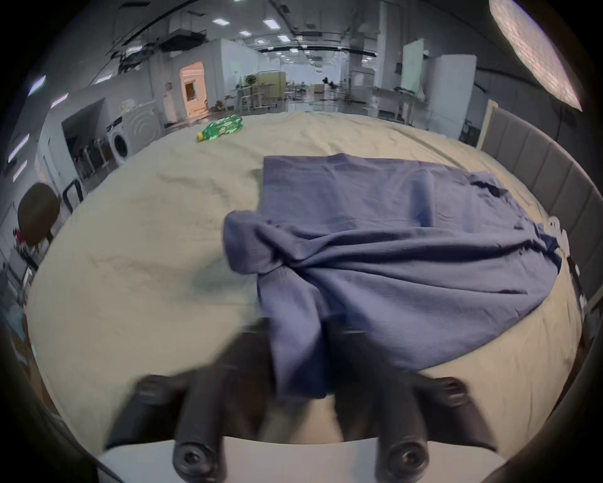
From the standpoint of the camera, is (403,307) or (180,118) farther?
(180,118)

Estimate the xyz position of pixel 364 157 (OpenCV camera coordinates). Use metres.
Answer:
(0.115, -0.156, 0.293)

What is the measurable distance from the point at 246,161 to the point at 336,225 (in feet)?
0.69

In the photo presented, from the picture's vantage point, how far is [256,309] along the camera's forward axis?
0.12 metres

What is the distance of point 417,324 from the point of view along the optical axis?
0.10m

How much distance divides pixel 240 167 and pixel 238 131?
310mm

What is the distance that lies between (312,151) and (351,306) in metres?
0.29

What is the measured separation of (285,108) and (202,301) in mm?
5290

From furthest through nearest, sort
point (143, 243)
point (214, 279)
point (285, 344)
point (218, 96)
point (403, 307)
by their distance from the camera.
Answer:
point (218, 96), point (143, 243), point (214, 279), point (403, 307), point (285, 344)

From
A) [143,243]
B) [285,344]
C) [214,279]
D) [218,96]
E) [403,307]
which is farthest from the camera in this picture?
[218,96]

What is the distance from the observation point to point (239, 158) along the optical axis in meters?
0.29

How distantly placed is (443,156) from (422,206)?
0.38m

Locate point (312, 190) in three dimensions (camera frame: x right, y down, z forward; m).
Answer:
(0.013, -0.061, 0.207)

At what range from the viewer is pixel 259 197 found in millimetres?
204

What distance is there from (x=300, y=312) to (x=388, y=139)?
0.50 m

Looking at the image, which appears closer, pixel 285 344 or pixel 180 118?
pixel 285 344

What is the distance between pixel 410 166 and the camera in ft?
0.85

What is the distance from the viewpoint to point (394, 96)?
201.6 centimetres

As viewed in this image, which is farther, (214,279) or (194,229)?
(194,229)

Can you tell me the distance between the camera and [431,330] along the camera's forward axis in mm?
93

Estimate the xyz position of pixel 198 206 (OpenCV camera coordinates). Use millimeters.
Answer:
(-131, -45, 200)

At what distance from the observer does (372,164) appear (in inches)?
10.19

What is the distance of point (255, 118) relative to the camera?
0.63m
